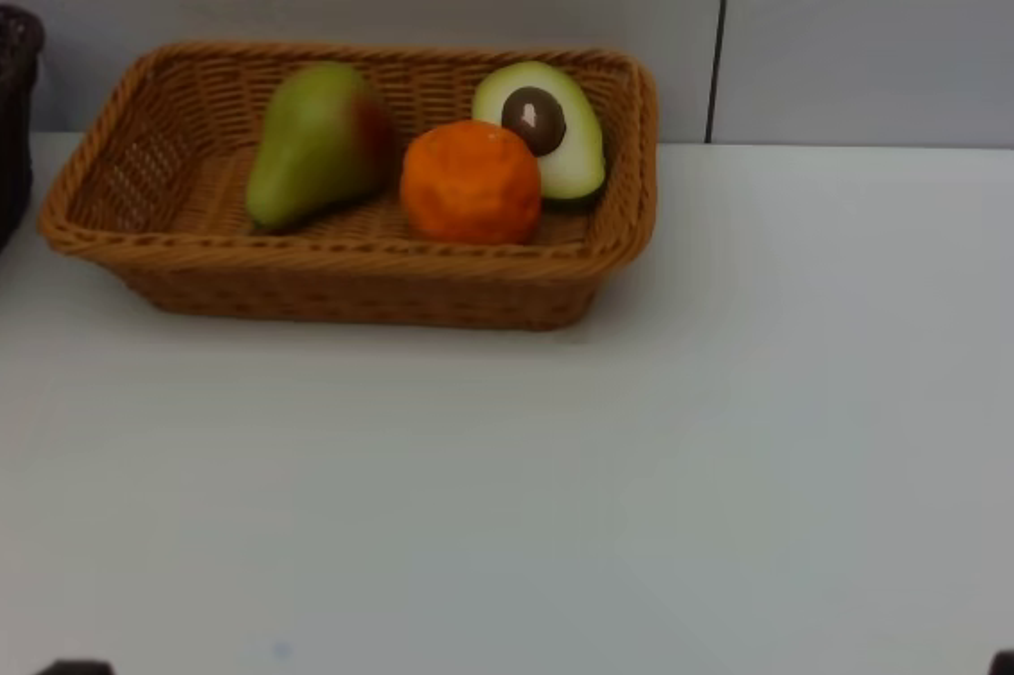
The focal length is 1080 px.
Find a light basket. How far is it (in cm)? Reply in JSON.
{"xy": [335, 289], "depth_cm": 53.3}
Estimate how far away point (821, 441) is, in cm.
50.4
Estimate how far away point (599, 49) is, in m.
0.613
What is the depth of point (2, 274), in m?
0.607
